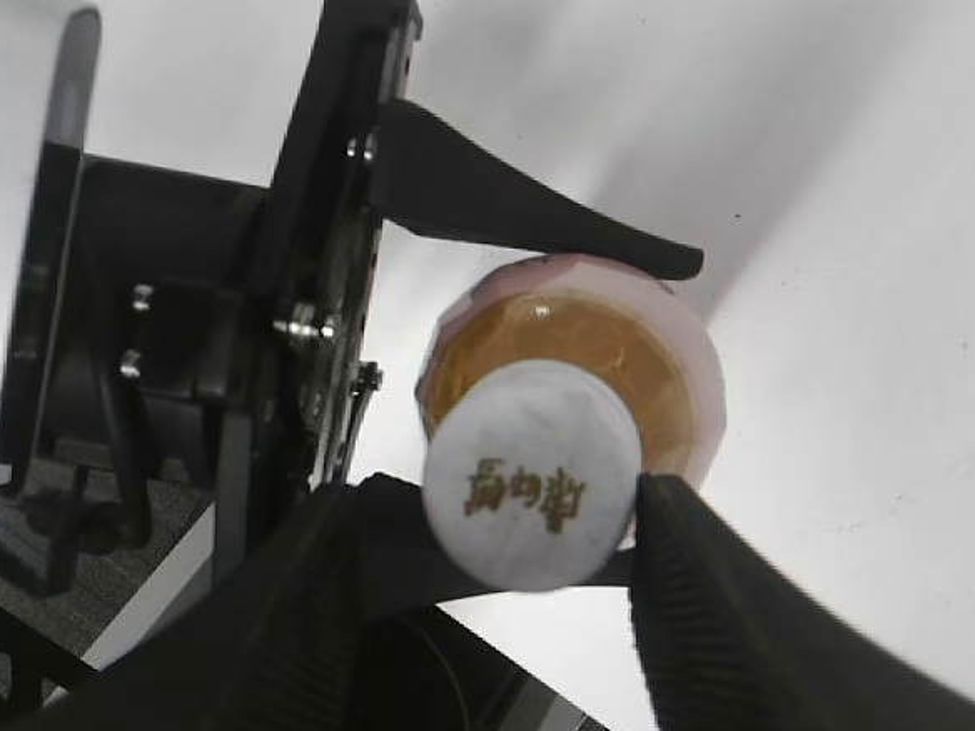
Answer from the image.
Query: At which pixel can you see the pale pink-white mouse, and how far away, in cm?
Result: I don't see the pale pink-white mouse anywhere in the frame.
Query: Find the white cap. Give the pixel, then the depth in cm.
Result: (535,474), 10.9 centimeters
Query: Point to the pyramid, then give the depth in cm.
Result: I can't spot any pyramid.
